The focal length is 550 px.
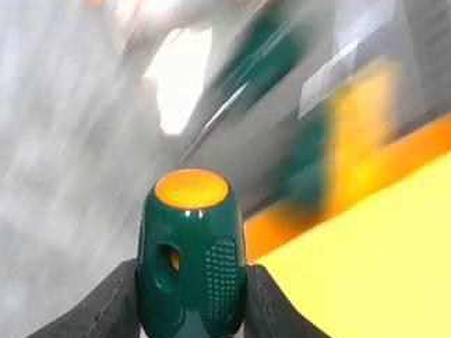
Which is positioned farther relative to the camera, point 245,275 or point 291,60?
point 291,60

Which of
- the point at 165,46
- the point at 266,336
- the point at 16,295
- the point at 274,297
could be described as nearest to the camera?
the point at 266,336

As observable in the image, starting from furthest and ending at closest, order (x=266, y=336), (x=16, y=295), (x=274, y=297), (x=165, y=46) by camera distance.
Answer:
(x=165, y=46) > (x=16, y=295) > (x=274, y=297) > (x=266, y=336)

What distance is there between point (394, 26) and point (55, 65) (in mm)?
248

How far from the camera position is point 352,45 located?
0.41 m

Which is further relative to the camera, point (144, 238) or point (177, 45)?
point (177, 45)

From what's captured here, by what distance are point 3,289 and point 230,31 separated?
229 mm

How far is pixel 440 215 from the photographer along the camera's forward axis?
10.21 inches

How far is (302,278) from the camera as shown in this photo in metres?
0.24

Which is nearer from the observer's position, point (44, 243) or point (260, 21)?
point (44, 243)

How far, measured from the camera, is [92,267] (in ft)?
1.17

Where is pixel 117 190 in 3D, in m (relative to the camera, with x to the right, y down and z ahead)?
(-0.071, 0.015, 0.362)

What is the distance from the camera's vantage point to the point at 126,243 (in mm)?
363

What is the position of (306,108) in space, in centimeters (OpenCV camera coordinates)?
(5.8, -4.3, 40.0)

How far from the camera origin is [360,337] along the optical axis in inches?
9.80

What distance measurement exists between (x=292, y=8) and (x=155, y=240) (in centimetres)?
31.0

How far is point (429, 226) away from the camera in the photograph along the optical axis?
0.26m

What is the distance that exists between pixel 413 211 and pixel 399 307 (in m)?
0.05

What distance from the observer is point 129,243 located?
1.192 ft

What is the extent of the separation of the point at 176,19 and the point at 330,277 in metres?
0.21

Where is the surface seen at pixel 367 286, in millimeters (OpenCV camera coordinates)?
(65, 54, 249)

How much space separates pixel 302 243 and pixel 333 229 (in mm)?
16

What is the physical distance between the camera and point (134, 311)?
4.13 inches
